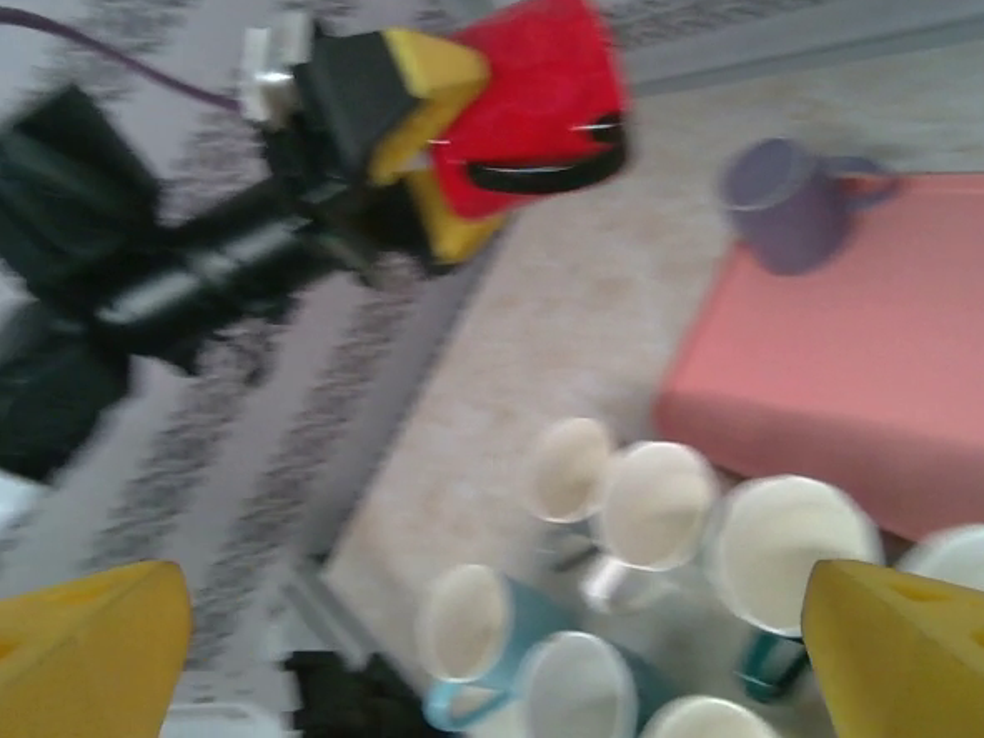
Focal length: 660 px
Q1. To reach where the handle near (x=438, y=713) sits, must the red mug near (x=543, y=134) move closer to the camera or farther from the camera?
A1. farther

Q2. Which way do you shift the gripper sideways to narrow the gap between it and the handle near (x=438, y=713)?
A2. left

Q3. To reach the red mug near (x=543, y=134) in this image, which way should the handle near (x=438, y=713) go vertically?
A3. up

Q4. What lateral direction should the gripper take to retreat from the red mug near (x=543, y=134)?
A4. left

